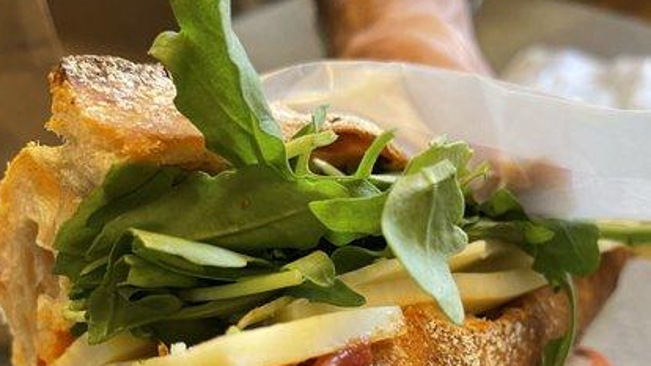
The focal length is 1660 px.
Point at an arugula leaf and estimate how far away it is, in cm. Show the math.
Location: (228, 212)
Endpoints: (71, 219), (345, 193)
Span in pixels = √((345 - 71)² + (219 - 193)²) = 275 px
True span ≈ 5.4 cm
Distance from the camera = focal length × true span / span in pixels = 1660 × 5.4 / 275 = 32.6 cm
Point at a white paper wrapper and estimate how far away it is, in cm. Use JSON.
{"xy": [516, 134], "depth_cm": 39.2}
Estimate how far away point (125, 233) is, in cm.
32.3
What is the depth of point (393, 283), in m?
0.344
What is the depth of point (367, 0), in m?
0.517
